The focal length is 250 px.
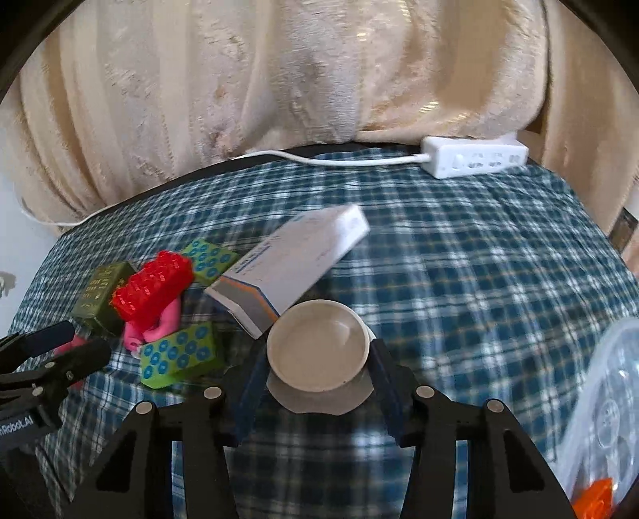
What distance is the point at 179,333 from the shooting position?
0.137m

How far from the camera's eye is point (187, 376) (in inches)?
4.92

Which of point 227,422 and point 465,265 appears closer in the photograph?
point 227,422

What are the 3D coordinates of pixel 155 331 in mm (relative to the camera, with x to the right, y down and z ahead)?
(-113, 35, 138)

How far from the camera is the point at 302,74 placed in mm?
200

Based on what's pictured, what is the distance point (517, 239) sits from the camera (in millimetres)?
166

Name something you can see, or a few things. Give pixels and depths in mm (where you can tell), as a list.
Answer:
- white power strip (475, 159): 227 mm
- carton (291, 263)
- small white dish (317, 345): 112 mm
- clear plastic container (603, 403)

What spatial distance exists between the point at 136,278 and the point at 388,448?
0.612ft

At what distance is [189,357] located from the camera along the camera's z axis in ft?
0.409

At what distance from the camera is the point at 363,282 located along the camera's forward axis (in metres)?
0.162

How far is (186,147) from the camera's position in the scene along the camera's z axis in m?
0.317

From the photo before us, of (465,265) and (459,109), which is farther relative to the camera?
(459,109)

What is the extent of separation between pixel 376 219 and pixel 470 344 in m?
0.128

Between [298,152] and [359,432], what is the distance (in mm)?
342

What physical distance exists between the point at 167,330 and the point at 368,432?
14.1cm

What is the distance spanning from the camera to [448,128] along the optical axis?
0.690 ft

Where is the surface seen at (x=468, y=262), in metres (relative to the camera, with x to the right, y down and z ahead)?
(0.109, -0.014, 0.159)

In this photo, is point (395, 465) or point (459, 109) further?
point (459, 109)
